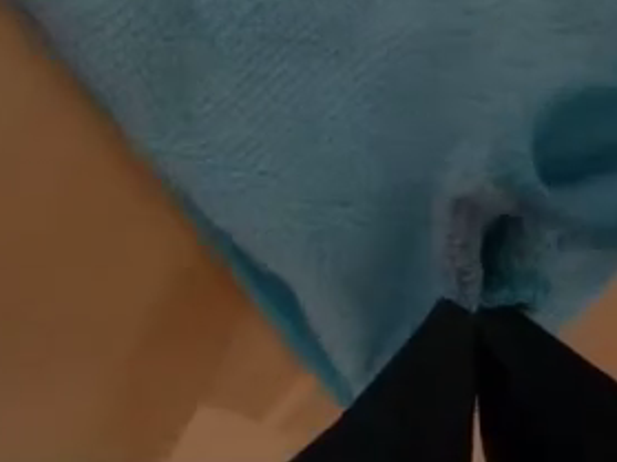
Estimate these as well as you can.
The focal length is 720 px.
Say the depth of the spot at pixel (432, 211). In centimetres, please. about 13.5 cm
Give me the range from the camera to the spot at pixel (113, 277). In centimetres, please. about 12.8 cm
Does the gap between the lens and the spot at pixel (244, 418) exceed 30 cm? no
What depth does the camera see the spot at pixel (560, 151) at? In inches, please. about 4.5 in
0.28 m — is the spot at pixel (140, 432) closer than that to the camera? yes
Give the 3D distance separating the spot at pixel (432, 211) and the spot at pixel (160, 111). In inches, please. about 2.0 in
